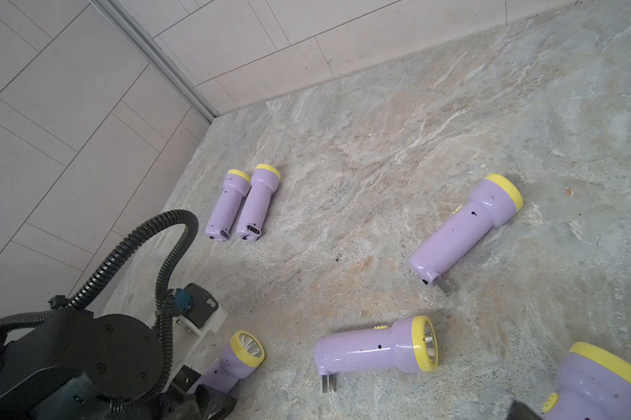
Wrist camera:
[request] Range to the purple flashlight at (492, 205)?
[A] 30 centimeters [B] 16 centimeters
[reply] A
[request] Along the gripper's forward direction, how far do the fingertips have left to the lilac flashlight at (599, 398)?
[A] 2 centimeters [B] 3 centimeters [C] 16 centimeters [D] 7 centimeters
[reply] D
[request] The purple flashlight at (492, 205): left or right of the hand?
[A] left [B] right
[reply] B
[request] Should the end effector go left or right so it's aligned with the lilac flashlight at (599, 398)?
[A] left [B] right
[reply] B
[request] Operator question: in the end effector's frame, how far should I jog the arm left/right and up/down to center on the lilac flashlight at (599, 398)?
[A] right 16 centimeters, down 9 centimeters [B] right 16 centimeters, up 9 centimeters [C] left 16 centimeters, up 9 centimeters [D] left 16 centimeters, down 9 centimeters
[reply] A
